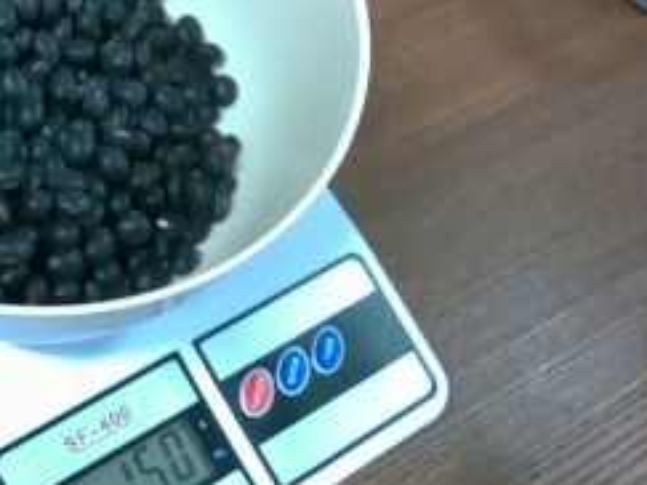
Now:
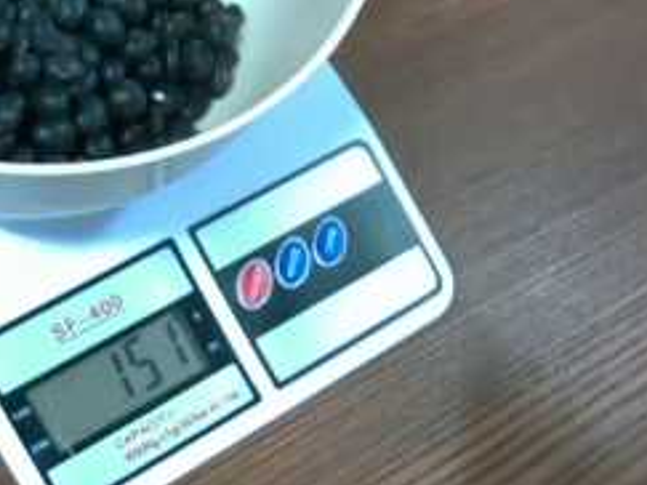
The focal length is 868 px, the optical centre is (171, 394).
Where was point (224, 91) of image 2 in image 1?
[224, 216]
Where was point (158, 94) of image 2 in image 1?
[162, 222]
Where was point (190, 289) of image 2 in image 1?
[195, 399]
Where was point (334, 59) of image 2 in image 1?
[330, 185]
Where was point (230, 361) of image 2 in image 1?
[235, 467]
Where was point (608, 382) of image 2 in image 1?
[603, 476]
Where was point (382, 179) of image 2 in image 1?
[375, 289]
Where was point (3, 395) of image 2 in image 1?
out of view
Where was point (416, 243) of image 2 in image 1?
[411, 348]
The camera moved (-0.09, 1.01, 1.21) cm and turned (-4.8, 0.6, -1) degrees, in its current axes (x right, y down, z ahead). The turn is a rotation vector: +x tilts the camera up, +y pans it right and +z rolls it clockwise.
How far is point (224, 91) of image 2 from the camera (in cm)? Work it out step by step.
Match in image 1: (224, 216)
Lens distortion: small
With the camera's turn undone = (224, 216) rotated by (4.8, -0.6, 1) degrees = (220, 140)
Shift in y = 140 - 91 = 49 px
Pixels from centre = 140 - 394 = -254 px
Depth = (focal length · move down - pixels from centre · move ahead) / shift = (868 · 1.01 - (-254) · 1.21) / 49 = (876.68 - (-307.34)) / 49 = 1184.02 / 49 = 24.2 cm
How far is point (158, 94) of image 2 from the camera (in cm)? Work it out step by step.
Match in image 1: (162, 222)
Lens distortion: small
With the camera's turn undone = (162, 222) rotated by (4.8, -0.6, 1) degrees = (156, 145)
Shift in y = 145 - 94 = 51 px
Pixels from centre = 145 - 394 = -249 px
Depth = (focal length · move down - pixels from centre · move ahead) / shift = (868 · 1.01 - (-249) · 1.21) / 51 = (876.68 - (-301.29)) / 51 = 1177.97 / 51 = 23.1 cm
